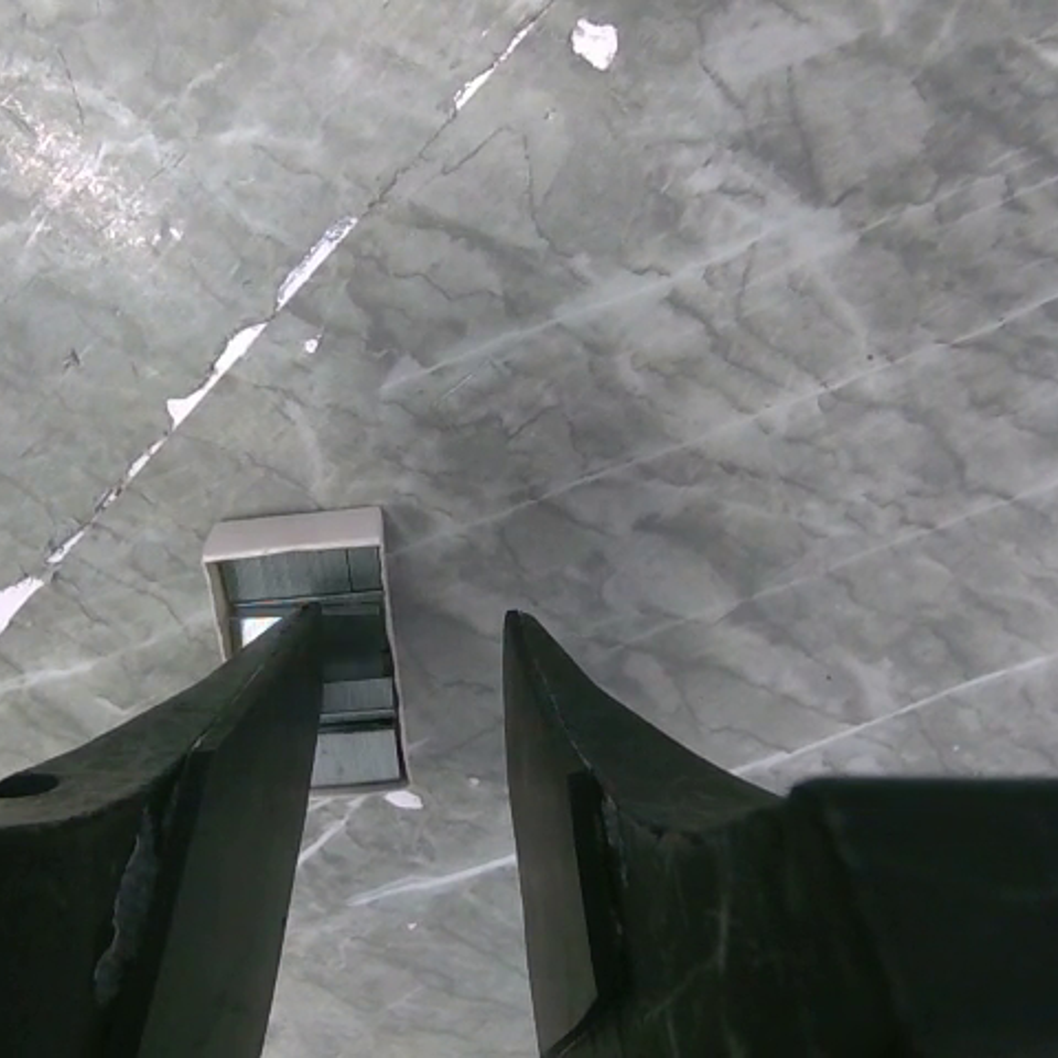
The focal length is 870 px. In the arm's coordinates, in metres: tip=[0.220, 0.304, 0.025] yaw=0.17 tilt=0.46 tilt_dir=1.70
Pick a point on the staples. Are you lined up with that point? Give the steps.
Staples: at (298, 580)
Where the gripper would land: (409, 596)
Gap right in the picture ≈ -0.019 m
Gap up in the picture ≈ 0.008 m
Picture right, in the arm's axes = (cos(yaw), sin(yaw)) = (cos(0.17), sin(0.17)) = (0.986, 0.169)
Picture up, in the arm's axes = (-sin(yaw), cos(yaw)) = (-0.169, 0.986)
Move = gap right × picture right + gap up × picture up = -0.019 × (0.986, 0.169) + 0.008 × (-0.169, 0.986) = (-0.020, 0.005) m
New position = tip + move = (0.220, 0.304) + (-0.020, 0.005) = (0.200, 0.309) m
Length of the move = √((-0.020)² + 0.005²) = 0.021 m
Lined up (within 0.02 m)? 0.021 ≥ 0.02, so no
